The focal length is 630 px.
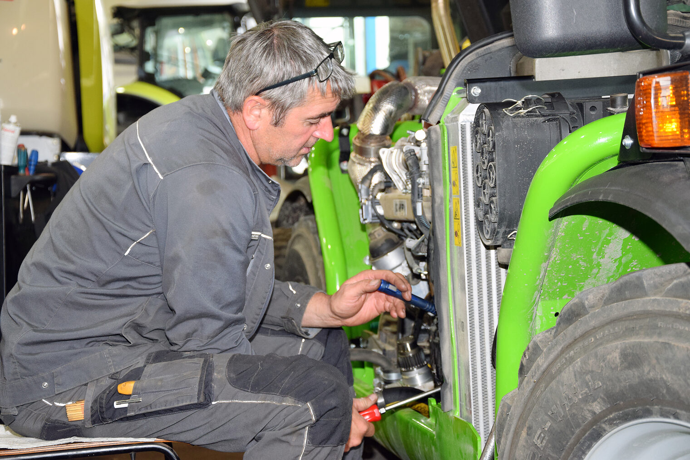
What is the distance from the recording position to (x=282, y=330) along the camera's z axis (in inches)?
89.7

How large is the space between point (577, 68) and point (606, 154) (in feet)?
0.89

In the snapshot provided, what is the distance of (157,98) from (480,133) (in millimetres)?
6342

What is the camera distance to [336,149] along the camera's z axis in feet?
9.47

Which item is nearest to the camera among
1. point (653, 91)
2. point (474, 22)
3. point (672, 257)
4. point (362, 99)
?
point (653, 91)

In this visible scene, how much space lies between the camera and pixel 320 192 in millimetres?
2758

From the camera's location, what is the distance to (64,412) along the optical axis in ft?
5.37

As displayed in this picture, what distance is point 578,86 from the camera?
1562 millimetres

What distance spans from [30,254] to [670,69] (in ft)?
5.43

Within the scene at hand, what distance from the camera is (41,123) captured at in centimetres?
368

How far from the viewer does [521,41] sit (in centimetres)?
126

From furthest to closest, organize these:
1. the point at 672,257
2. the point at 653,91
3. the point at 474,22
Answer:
the point at 474,22 → the point at 672,257 → the point at 653,91

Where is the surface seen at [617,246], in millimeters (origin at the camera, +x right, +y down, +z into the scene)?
(556, 34, 1297)

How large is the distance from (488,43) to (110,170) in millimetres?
1116

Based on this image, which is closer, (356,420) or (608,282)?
(608,282)

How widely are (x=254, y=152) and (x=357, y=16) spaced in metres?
5.07

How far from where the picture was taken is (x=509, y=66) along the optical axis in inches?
73.9

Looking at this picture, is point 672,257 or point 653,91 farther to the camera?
point 672,257

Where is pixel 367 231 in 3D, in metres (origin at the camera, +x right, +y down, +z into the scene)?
(0.10, 0.01, 2.69)

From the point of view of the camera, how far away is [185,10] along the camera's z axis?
7.26 meters

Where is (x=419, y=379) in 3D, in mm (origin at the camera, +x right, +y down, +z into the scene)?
(269, 540, 2289)

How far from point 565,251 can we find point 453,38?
1900 millimetres

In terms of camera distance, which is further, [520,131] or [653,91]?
[520,131]
